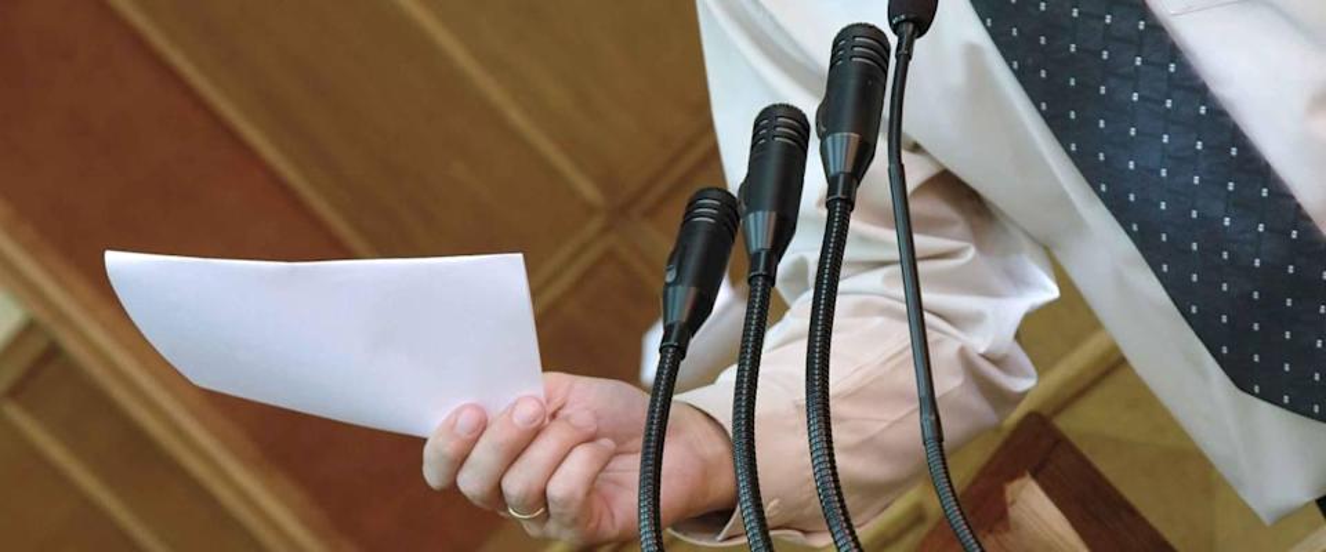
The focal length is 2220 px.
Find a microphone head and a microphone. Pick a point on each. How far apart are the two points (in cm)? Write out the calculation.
Microphone head: at (774, 184), depth ≈ 102.8 cm
Microphone: at (852, 106), depth ≈ 101.9 cm
Gap across the image ≈ 5.0 cm
Depth gap = 102.8 − 101.9 = 0.9 cm
Distance = √(gap across the image² + depth gap²) = √(5.0² + 0.9²) = 5.1 cm
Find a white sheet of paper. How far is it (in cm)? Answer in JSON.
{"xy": [343, 330], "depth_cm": 109.4}
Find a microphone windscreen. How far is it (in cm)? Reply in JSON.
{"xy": [699, 257], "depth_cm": 105.6}
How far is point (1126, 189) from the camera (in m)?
1.33
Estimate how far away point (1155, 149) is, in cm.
130.2
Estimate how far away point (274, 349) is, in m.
1.10
